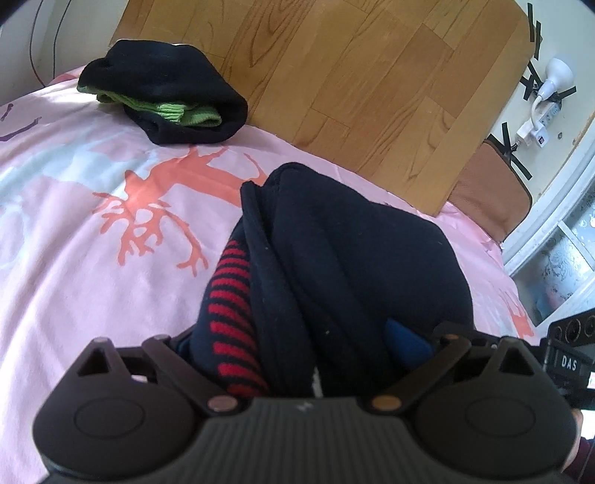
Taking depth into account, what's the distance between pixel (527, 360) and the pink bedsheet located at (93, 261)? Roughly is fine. 9 inches
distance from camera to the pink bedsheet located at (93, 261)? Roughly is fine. 5 inches
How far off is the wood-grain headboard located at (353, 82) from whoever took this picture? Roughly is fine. 16 inches
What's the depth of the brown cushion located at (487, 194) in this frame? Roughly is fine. 22 inches
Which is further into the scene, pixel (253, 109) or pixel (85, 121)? pixel (253, 109)
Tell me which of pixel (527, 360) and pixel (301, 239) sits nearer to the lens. pixel (527, 360)
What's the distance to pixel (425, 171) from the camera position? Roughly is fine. 21 inches
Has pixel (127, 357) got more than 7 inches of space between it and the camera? no
